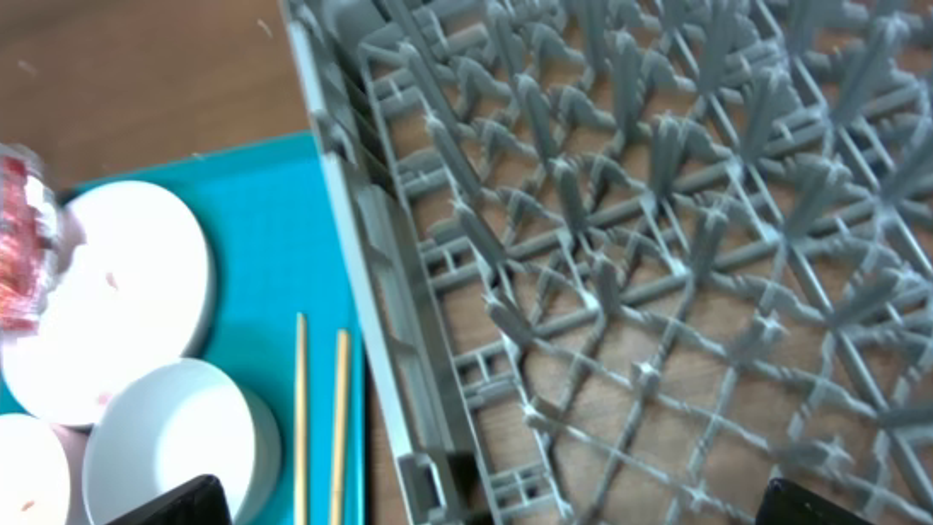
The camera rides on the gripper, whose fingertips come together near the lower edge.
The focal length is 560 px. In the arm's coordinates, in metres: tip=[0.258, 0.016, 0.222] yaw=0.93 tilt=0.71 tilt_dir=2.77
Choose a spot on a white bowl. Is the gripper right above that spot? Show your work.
White bowl: at (185, 426)
Where the gripper would land: (584, 465)
Offset right in the image ≈ -0.266 m
Offset up in the image ≈ 0.022 m
Image right, in the arm's axes = (cos(yaw), sin(yaw)) = (cos(0.93), sin(0.93)) = (0.598, 0.802)
Image up, in the arm's axes = (-sin(yaw), cos(yaw)) = (-0.802, 0.598)
Move = offset right · image right + offset up · image up = -0.266 · (0.598, 0.802) + 0.022 · (-0.802, 0.598) = (-0.177, -0.200) m
New position = tip + move = (0.258, 0.016) + (-0.177, -0.200) = (0.081, -0.184) m
Length of the move = √((-0.177)² + (-0.200)²) = 0.267 m
Lined up (within 0.02 m)? 0.267 ≥ 0.02, so no
